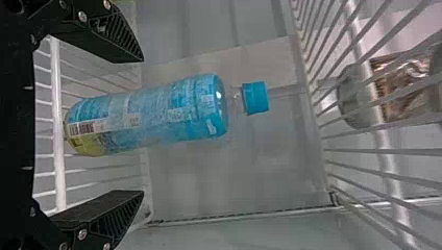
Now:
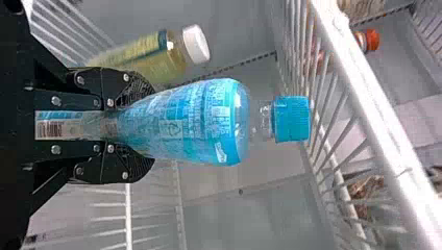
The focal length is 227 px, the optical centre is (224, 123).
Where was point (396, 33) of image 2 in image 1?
out of view
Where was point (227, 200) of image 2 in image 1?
hidden
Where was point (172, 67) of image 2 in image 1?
out of view
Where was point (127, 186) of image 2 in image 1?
[56, 65]
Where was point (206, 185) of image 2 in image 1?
hidden
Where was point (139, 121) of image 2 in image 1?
moved
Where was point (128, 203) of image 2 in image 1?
[57, 86]
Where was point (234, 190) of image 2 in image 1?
hidden
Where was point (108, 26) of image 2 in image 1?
out of view
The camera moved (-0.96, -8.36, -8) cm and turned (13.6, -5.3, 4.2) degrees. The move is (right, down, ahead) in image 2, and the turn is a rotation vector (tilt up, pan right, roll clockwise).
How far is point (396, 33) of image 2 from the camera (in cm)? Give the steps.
In image 1: out of view, so can't triangulate
Estimated depth ≈ 48.8 cm
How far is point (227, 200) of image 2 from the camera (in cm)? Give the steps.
In image 1: hidden, so can't triangulate
Estimated depth ≈ 47.1 cm
